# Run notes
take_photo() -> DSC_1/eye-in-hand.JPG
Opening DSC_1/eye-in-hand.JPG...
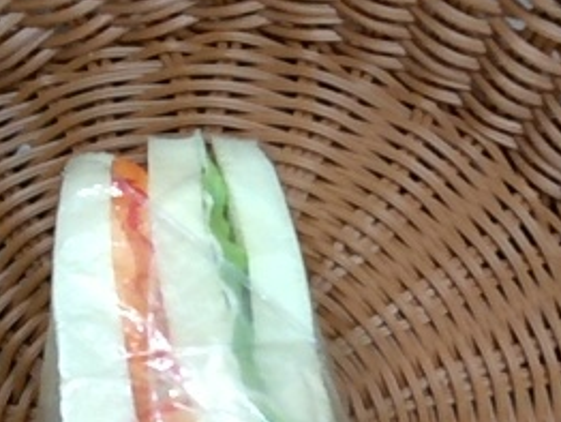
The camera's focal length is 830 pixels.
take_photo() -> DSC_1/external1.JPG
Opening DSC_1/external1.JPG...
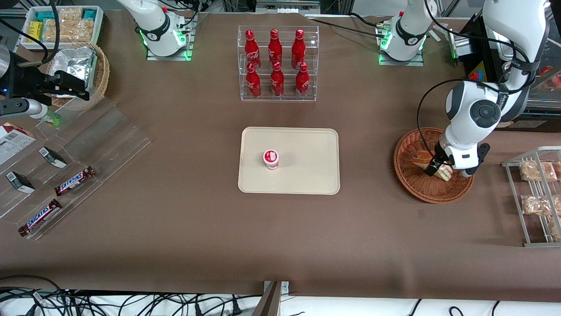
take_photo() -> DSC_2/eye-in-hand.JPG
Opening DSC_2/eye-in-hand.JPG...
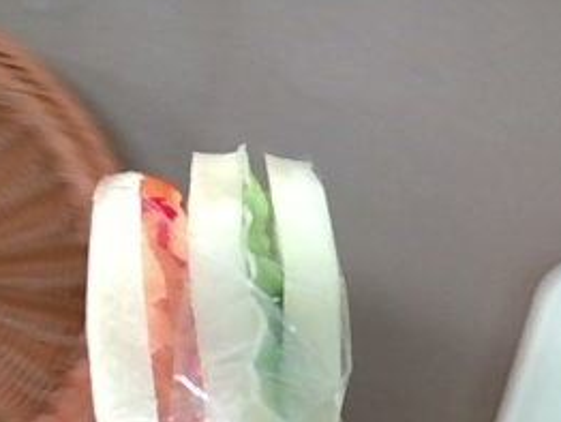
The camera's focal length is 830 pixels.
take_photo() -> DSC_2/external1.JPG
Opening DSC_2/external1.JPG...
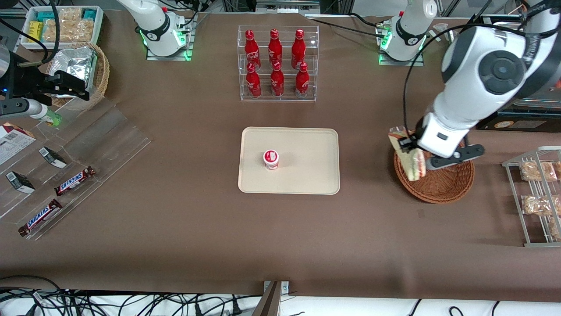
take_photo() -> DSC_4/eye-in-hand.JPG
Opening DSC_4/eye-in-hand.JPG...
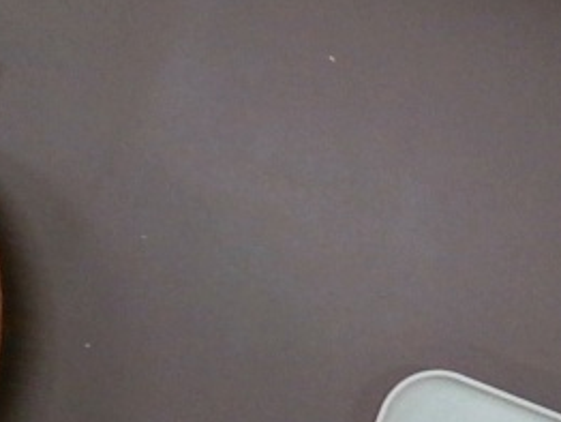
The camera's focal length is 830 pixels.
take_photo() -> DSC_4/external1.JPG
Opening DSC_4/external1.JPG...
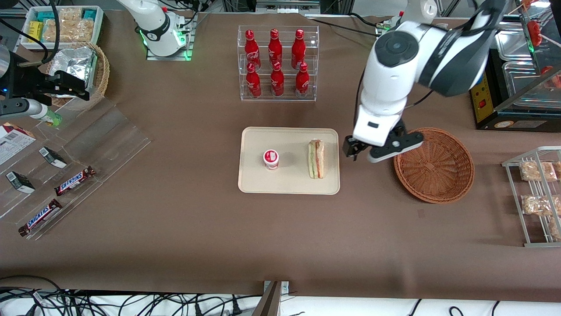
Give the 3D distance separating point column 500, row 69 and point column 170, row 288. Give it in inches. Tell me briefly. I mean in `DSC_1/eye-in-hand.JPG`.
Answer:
Approximately 4.0 inches.
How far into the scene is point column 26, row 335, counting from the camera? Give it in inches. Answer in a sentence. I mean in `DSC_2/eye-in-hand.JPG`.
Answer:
It's roughly 17.9 inches from the lens.
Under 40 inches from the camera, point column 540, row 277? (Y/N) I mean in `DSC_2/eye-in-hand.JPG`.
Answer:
Y
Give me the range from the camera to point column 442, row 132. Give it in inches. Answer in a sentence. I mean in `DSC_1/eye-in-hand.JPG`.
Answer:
The depth is 8.5 inches.
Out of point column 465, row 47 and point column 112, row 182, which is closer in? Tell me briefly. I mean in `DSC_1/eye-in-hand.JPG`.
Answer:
Looks like point column 112, row 182.
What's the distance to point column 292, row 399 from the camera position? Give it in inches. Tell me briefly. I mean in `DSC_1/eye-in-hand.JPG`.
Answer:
5.5 inches or so.
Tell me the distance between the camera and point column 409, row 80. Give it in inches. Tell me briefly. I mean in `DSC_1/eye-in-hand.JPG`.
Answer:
8.5 inches.
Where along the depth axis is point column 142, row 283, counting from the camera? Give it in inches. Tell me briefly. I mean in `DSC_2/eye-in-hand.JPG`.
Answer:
Around 5.8 inches.
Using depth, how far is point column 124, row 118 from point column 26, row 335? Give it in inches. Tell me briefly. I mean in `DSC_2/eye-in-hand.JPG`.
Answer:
Looks like 5.1 inches.
